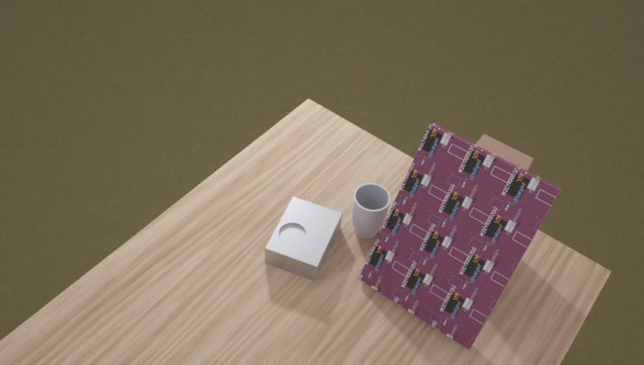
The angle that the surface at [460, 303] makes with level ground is 59 degrees.
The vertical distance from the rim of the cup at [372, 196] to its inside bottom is 7 centimeters.
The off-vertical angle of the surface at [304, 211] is 90 degrees.
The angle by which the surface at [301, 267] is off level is 90 degrees.
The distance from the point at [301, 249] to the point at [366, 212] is 10 centimeters.
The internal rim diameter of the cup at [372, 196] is 5 centimeters.
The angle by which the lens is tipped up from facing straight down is 42 degrees.
